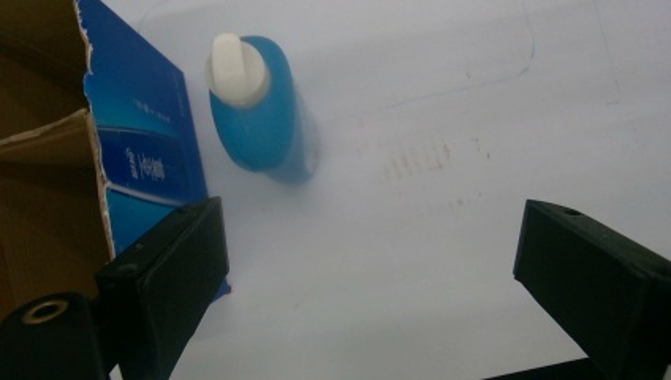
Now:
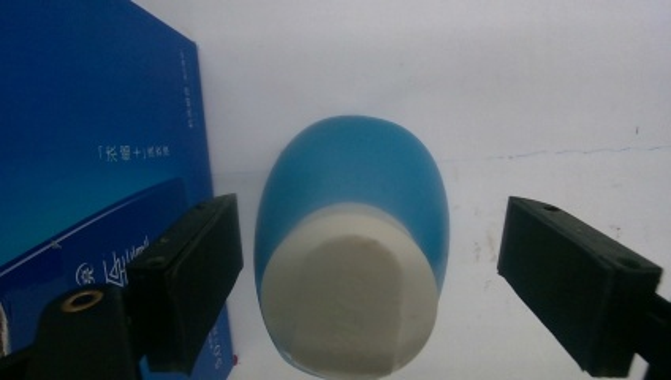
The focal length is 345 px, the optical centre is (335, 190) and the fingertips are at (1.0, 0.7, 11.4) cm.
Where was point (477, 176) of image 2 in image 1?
[375, 119]
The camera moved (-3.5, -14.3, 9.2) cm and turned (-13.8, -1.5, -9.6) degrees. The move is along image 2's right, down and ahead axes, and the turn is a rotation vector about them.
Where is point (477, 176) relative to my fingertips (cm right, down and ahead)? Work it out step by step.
Match in image 1: (375, 119)
Lens distortion: small
Without the rotation = (375, 119) rotated by (13.8, 1.5, 9.6) degrees = (407, 35)
Shift in y = 35 − 176 = -141 px
Pixels from centre = 35 − 190 = -155 px
Depth = (focal length × move down − pixels from centre × move ahead) ÷ shift = (345 × (-14.3) − (-155) × 9.2) ÷ (-141) = (-4933.5 − (-1426)) ÷ (-141) = -3507.5 ÷ (-141) = 24.9 cm
Right of the camera = (x − centre x) × depth ÷ focal length = (477 − 335) × 24.9 ÷ 345 = 10.2 cm
Down from the camera = (y − centre y) × depth ÷ focal length = (176 − 190) × 24.9 ÷ 345 = -1.0 cm
From the fingertips = (right, down, depth) − fingertips = (10.2, -1.0, 24.9) − (1.0, 0.7, 11.4) = (9.2, -1.7, 13.5) cm
Between the fingers? no
